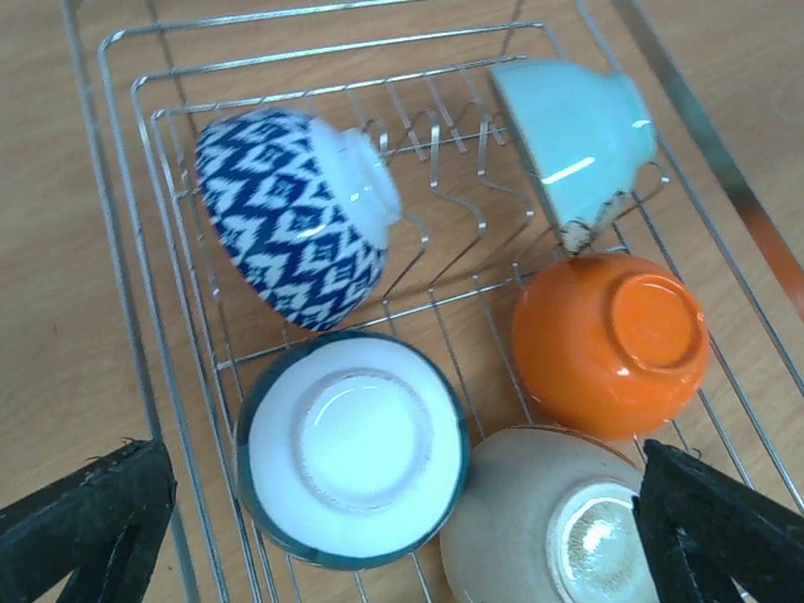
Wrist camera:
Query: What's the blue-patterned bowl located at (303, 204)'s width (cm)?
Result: ~7.7 cm.
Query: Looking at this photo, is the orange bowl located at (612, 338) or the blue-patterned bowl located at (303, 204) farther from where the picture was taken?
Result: The orange bowl.
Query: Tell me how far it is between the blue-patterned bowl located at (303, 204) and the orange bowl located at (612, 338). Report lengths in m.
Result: ~0.169 m.
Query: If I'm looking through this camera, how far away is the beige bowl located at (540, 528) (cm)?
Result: ~20.7 cm.
